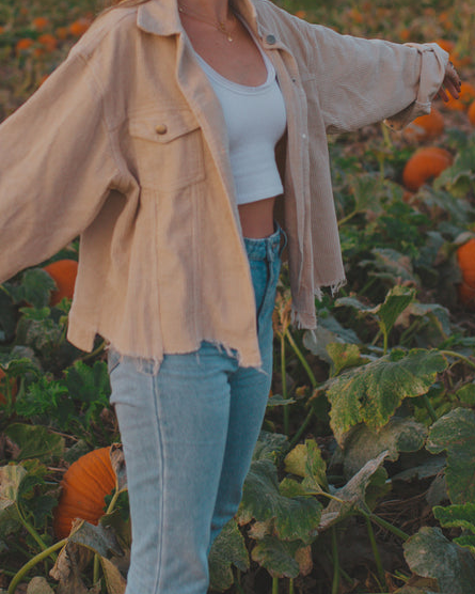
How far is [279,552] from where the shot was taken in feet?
7.76

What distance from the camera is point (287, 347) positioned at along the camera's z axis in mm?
3564

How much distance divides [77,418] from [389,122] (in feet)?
4.28

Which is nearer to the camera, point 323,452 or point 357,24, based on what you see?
point 323,452

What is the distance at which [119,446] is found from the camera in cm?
268

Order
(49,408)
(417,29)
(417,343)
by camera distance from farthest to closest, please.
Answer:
(417,29), (417,343), (49,408)

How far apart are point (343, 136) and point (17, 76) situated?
2.94 metres

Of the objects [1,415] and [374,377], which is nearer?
[374,377]

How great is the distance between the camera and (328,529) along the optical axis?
2.54 m

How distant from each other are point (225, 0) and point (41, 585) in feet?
4.49

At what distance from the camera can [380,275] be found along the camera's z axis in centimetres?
374

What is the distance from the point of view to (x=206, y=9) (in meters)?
1.96

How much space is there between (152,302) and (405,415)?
132 cm

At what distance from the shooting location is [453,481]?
7.61 feet

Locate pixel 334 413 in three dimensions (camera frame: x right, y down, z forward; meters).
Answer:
(0.24, 0.29, 2.52)

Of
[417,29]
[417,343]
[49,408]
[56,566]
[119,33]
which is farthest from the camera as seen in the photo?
[417,29]

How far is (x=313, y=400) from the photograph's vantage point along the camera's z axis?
3097mm

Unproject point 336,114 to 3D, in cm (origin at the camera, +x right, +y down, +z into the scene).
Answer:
(23, -42, 230)

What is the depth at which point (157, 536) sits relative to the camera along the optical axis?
1.81m

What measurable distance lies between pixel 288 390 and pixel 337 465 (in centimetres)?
40

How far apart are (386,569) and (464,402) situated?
1.76 feet

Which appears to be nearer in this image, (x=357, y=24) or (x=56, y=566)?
(x=56, y=566)

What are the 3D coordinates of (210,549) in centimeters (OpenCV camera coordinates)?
(-6, 60, 242)
